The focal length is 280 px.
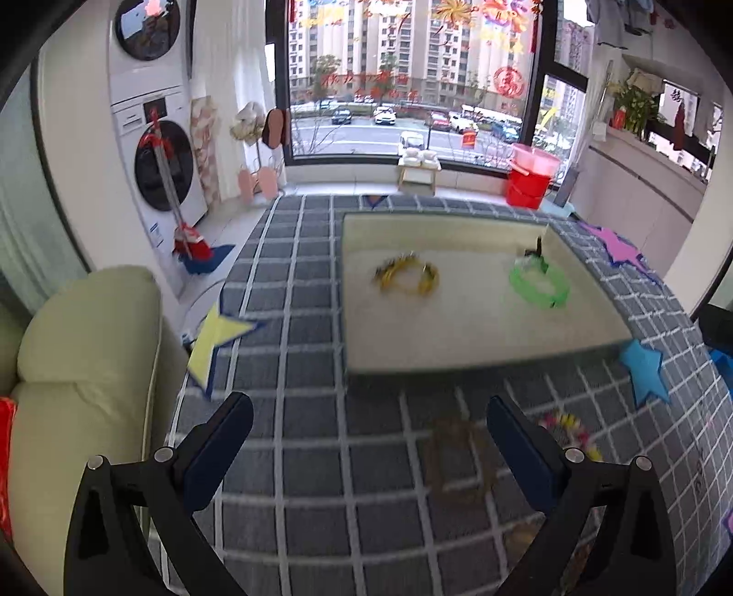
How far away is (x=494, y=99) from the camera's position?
4.670 feet

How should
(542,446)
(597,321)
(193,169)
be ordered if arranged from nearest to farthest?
(542,446), (597,321), (193,169)

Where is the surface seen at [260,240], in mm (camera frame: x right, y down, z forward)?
(-134, -90, 320)

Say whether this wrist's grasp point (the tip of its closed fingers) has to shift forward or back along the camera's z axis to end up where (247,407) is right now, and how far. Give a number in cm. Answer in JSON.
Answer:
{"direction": "back", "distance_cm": 3.2}

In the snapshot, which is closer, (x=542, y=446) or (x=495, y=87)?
(x=542, y=446)

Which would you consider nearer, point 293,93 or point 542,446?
point 542,446

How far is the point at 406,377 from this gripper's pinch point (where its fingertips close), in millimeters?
48

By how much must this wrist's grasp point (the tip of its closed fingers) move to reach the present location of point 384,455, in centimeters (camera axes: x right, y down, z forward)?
(1.0, 5.5, 3.2)

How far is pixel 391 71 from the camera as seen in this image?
1.345m

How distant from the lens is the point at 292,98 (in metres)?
1.451

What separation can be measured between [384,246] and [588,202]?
2130mm

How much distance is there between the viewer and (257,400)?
0.185 meters

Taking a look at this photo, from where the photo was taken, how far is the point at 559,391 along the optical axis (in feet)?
0.630

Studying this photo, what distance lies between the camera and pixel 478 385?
19.6 cm

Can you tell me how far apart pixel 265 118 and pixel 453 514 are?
1742 mm

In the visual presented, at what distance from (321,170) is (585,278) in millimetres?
1902

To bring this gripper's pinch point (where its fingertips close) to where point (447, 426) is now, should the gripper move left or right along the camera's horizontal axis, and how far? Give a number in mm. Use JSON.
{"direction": "right", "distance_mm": 53}

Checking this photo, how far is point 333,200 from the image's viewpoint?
15.77 inches

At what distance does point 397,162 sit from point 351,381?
76.16 inches

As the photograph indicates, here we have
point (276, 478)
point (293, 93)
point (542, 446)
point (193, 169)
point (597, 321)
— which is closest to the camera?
point (542, 446)

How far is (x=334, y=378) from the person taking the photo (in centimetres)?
20.1

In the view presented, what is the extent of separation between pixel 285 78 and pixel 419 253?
6.102 ft

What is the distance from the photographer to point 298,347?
0.719 feet

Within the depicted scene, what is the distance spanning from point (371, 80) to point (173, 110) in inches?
48.76

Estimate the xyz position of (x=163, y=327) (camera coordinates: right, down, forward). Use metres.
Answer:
(-0.358, 0.023, 0.398)

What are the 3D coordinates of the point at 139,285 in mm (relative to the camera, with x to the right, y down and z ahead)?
(-393, -48, 365)
